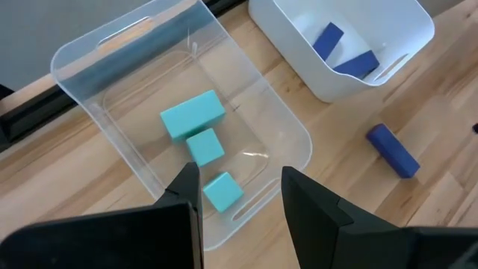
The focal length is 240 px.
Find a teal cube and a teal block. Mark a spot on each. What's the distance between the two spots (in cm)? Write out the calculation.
Teal cube: pixel (206, 150), depth ≈ 23.9 cm
Teal block: pixel (222, 190), depth ≈ 23.5 cm
Offset in the image plane ≈ 4.2 cm
Depth offset = 23.9 - 23.5 = 0.4 cm
Total distance = √(offset in the image plane² + depth offset²) = √(4.2² + 0.4²) = 4.2 cm
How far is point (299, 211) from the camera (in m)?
0.082
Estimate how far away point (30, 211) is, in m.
0.227
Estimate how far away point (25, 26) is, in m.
1.023
